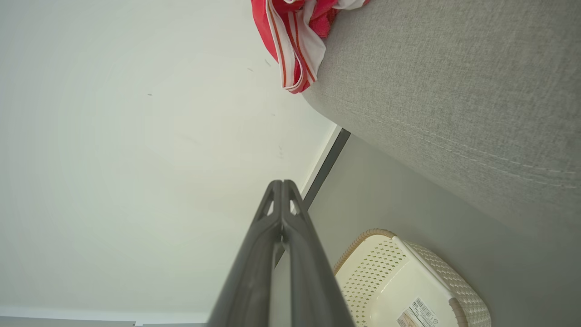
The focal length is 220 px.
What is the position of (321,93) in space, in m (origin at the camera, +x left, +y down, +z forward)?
(-0.050, -0.142, 0.352)

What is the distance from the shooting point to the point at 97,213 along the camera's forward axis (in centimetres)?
65.7

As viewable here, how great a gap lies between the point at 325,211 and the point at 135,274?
774 mm

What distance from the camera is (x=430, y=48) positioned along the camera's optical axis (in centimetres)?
16.3

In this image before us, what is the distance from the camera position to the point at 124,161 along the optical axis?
1.978 feet

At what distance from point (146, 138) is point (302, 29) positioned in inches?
20.51

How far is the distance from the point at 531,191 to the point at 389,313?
0.488 metres

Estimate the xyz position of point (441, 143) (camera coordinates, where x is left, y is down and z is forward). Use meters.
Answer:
(-0.121, -0.030, 0.171)

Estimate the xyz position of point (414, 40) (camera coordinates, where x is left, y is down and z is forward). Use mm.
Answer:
(-104, -118, 176)

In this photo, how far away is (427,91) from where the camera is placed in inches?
6.60

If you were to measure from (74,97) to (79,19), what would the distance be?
0.174 meters

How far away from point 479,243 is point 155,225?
88.2cm

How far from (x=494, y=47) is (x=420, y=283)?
0.468 m

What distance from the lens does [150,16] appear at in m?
0.460

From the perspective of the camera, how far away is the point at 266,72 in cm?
58.3

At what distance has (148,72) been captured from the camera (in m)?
0.515

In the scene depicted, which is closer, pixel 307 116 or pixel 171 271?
pixel 307 116

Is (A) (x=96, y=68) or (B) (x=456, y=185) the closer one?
(B) (x=456, y=185)

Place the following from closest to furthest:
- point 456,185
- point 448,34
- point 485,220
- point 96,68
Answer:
1. point 448,34
2. point 456,185
3. point 485,220
4. point 96,68

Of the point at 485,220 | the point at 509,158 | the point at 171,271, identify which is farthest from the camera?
the point at 171,271

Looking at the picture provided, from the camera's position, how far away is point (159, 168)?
0.640 metres

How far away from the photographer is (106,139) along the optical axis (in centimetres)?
56.2
